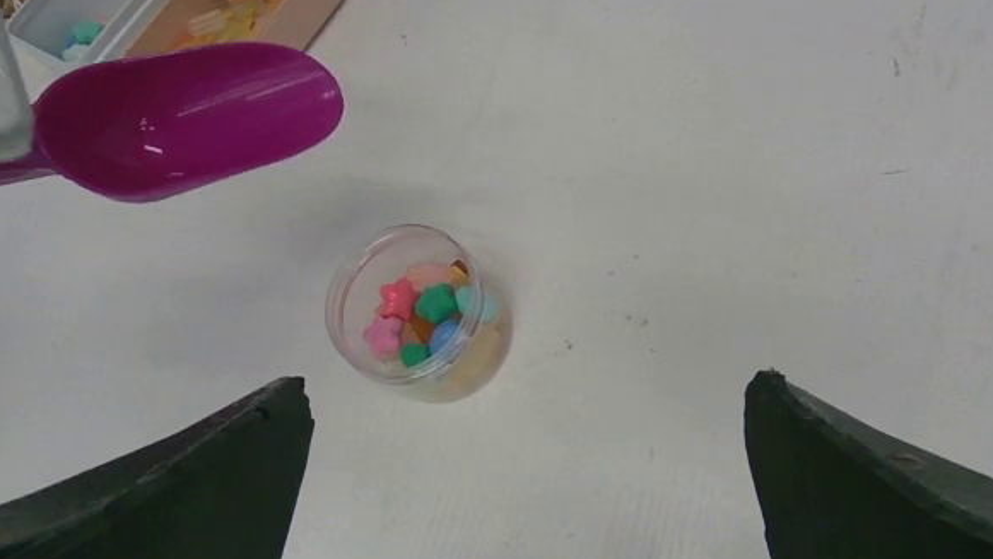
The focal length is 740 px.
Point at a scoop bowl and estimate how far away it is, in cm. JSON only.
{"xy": [190, 117], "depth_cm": 32.5}
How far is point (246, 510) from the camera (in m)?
0.115
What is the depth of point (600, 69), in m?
0.467
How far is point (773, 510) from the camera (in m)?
0.130
